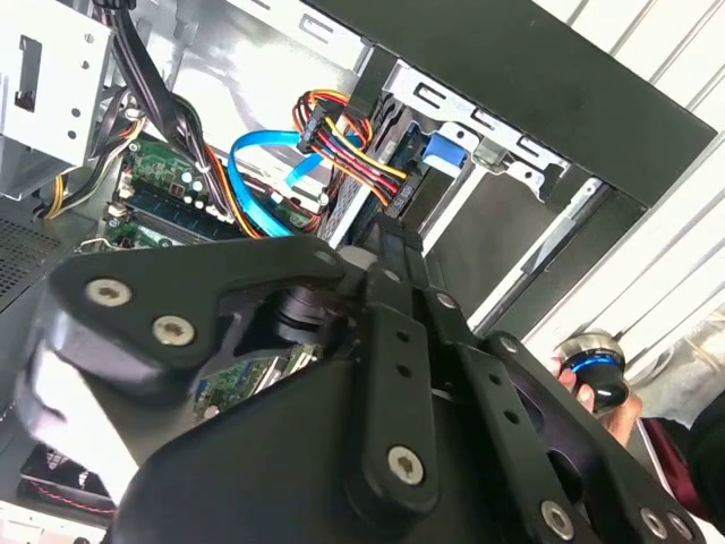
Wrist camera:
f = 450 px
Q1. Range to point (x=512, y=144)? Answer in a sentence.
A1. The range from the camera to point (x=512, y=144) is 7.0 in.

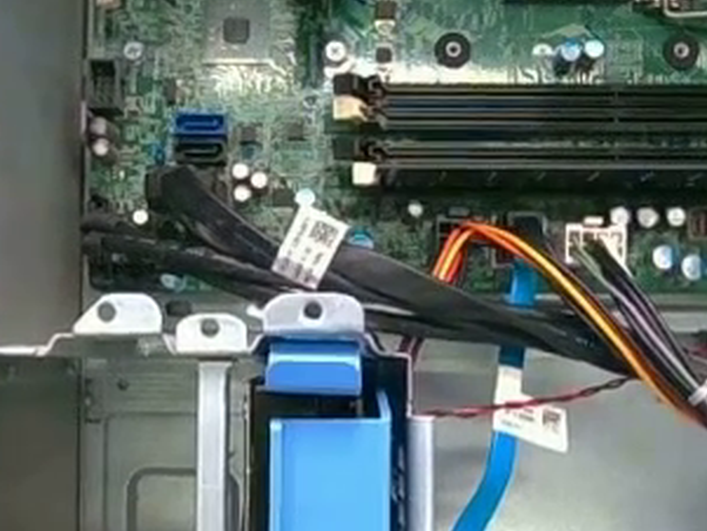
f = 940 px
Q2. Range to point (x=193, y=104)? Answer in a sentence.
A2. The range from the camera to point (x=193, y=104) is 12.2 in.

